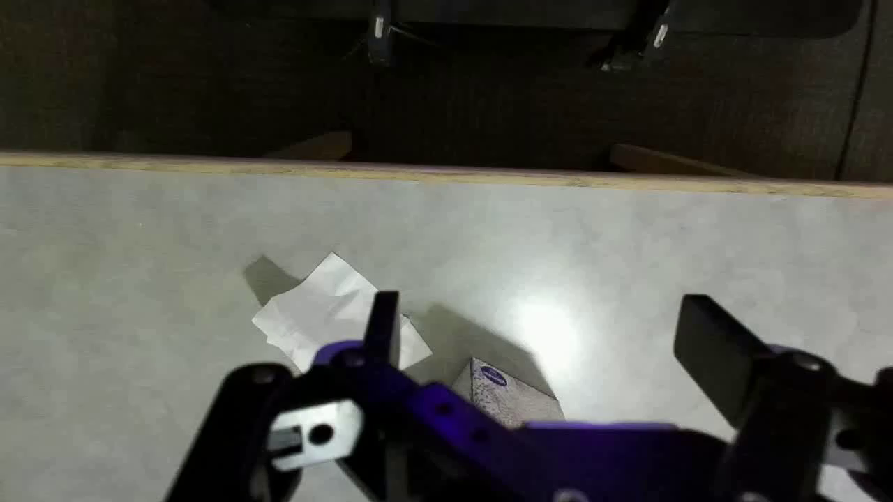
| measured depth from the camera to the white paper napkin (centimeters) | 50.7 |
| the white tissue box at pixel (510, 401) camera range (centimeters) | 48.7 |
